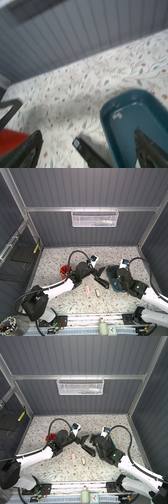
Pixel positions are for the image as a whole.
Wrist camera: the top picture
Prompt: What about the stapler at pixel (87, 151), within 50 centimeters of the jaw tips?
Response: Yes

